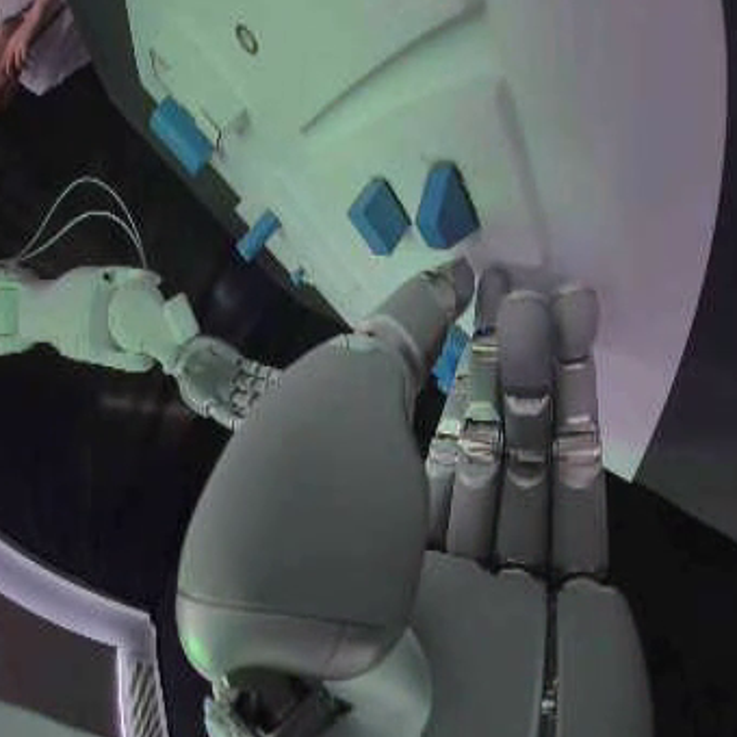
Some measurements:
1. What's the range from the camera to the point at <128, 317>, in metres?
Roughly 0.348 m.
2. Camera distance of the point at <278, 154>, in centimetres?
Somewhere near 15.2 cm.
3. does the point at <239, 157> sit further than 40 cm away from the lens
no
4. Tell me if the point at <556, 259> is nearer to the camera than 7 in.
yes
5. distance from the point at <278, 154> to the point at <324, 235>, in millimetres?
It's about 58 mm.
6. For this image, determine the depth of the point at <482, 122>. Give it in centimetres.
I'd estimate 6.2 cm.
